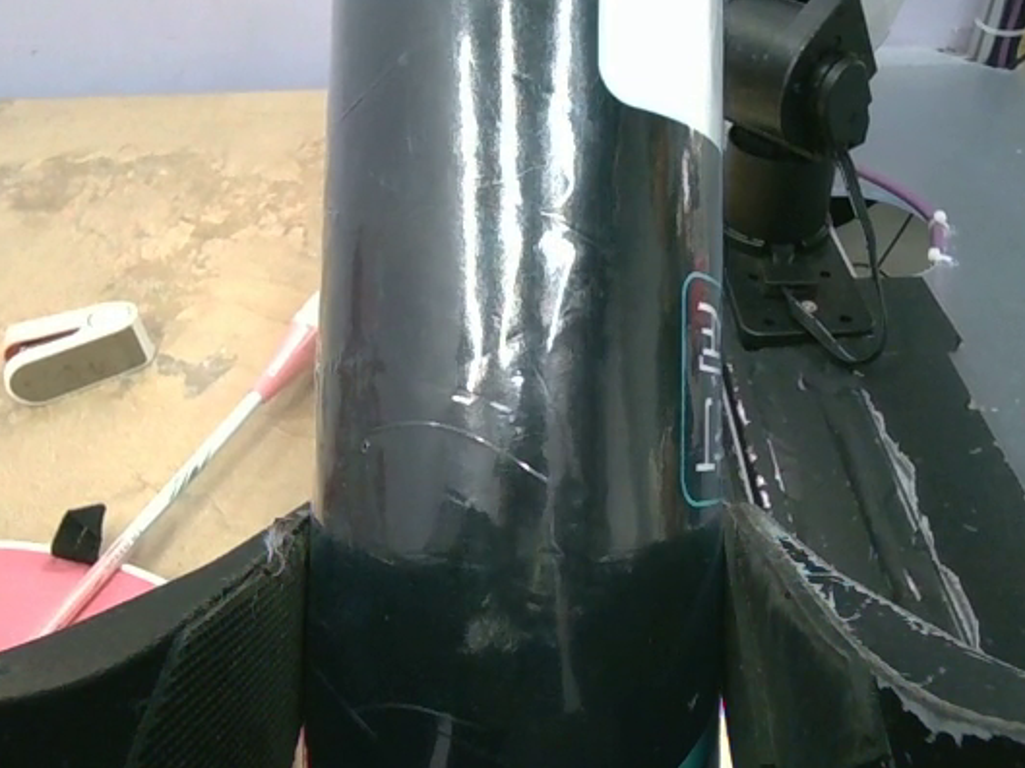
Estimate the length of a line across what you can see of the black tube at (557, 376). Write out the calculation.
True size: about 5.8 cm
Opposite edges: (320, 376), (717, 376)
Apparent size = 717 - 320 = 397 px
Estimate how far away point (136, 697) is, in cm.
8.0
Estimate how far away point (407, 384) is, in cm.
11.1
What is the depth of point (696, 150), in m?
0.125
